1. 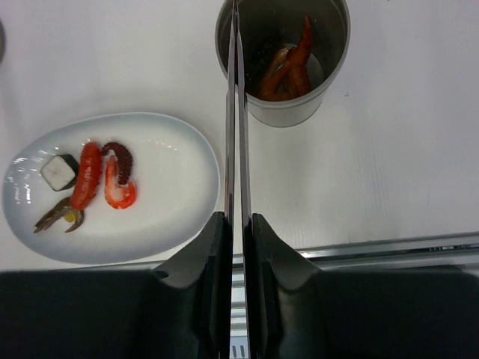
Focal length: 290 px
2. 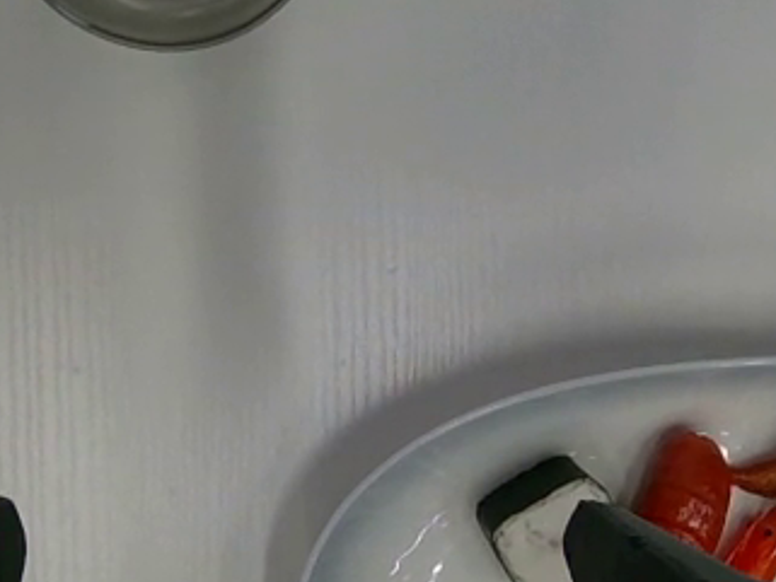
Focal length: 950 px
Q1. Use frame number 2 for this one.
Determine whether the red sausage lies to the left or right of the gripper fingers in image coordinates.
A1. right

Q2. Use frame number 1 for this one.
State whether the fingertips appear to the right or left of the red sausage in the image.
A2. right

